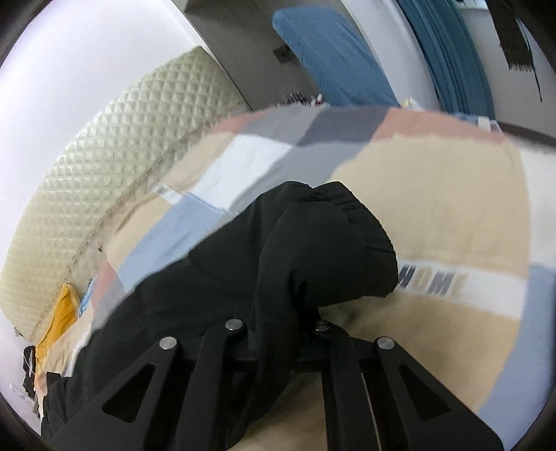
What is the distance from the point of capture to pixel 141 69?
582mm

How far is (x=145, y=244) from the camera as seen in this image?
40.4 cm

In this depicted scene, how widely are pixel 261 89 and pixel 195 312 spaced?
0.953m

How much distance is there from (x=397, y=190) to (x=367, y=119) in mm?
214

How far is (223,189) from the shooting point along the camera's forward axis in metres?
0.409

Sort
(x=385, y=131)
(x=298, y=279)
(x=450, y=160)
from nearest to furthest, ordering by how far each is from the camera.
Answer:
(x=298, y=279), (x=450, y=160), (x=385, y=131)

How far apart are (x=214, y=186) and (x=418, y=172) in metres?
0.369

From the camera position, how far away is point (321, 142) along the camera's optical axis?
1.183 ft

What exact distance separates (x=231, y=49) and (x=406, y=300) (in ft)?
3.410

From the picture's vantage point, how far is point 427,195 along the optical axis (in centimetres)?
17.3

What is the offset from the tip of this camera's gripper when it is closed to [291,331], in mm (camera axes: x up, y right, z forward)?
(-3, 5, -53)

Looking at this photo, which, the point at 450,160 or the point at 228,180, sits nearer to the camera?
the point at 450,160

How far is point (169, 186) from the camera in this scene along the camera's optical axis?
0.473 m

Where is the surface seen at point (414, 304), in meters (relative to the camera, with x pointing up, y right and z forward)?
(-0.053, 0.097, 0.119)

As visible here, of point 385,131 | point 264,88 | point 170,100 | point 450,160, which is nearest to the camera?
point 450,160

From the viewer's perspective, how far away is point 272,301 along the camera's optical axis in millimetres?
82

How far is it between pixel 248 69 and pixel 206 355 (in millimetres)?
1012

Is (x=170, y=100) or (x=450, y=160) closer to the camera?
(x=450, y=160)

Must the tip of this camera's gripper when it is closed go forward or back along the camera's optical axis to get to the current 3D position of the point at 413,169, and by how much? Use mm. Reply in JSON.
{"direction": "forward", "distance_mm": 78}

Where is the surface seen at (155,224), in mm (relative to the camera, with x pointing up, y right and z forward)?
(10, -270, 428)

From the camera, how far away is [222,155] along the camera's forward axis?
0.466 metres

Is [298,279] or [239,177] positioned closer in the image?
[298,279]

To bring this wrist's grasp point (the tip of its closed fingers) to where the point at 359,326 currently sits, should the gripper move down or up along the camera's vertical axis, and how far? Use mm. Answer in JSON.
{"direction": "down", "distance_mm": 33}

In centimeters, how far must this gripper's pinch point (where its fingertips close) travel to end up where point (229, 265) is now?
3.6

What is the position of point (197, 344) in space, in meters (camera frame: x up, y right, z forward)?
(-0.047, -0.031, 0.073)

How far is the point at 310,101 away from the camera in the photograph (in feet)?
3.034

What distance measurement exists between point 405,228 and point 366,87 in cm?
60.6
